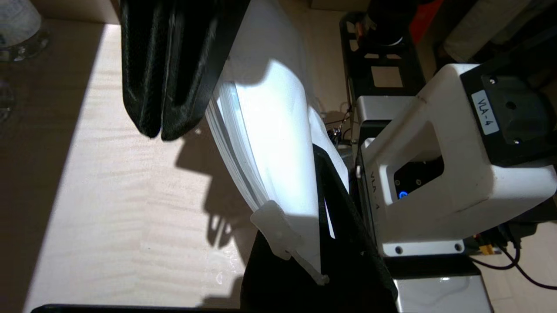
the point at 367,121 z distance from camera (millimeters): 496
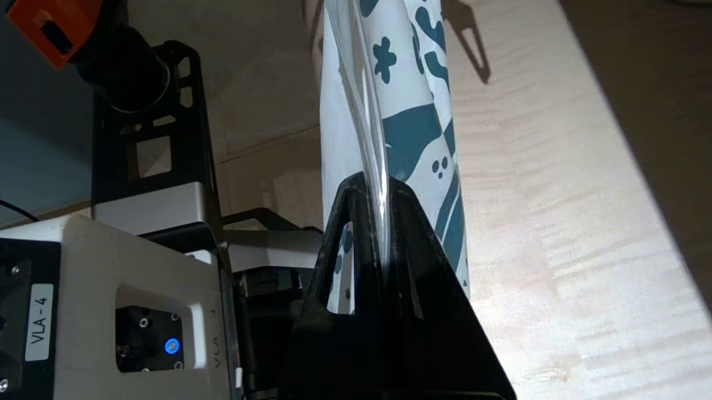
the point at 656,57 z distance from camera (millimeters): 317
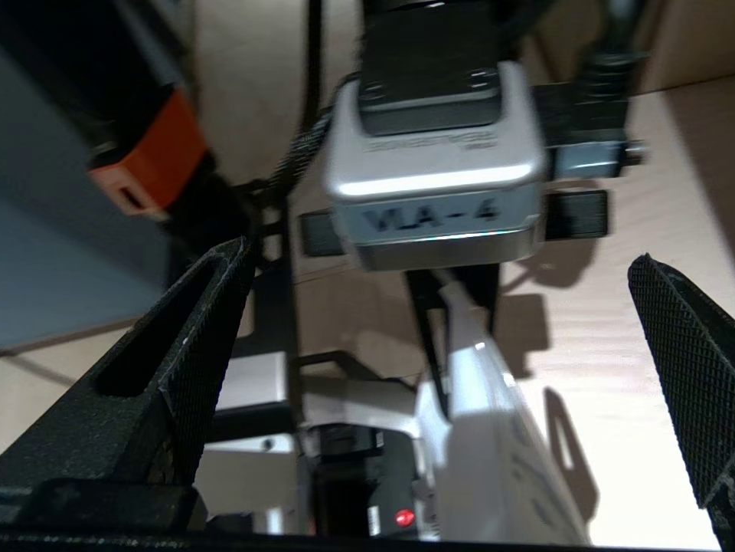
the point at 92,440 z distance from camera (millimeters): 68
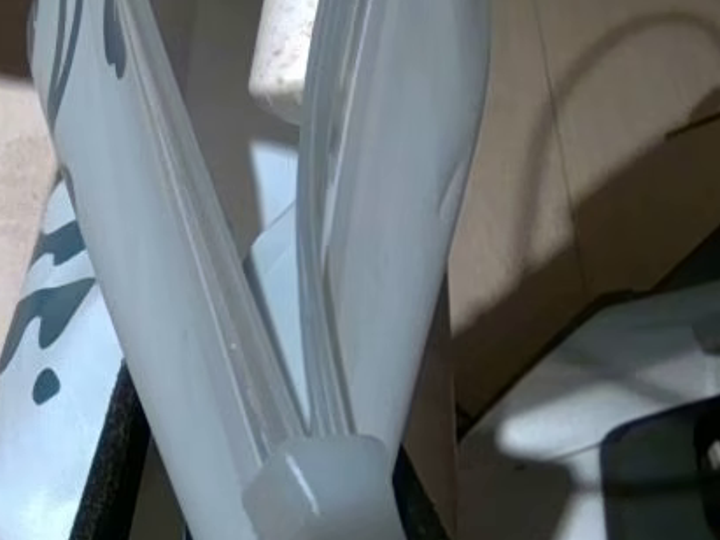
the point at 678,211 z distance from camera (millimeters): 1086
